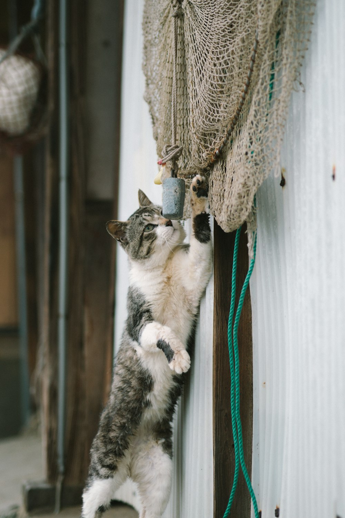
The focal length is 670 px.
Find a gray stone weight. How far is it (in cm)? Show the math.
Location: (173, 198)
Opposite edges: (173, 219), (174, 178)
Span in pixels = √((174 − 173)² + (219 − 178)²) = 41 px
Physical span ≈ 6.2 cm
Depth = focal length × physical span ÷ span in pixels = 670 × 6.2 ÷ 41 = 101.3 cm
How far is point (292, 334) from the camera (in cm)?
98.8
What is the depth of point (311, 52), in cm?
92.1
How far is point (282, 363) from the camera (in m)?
1.021
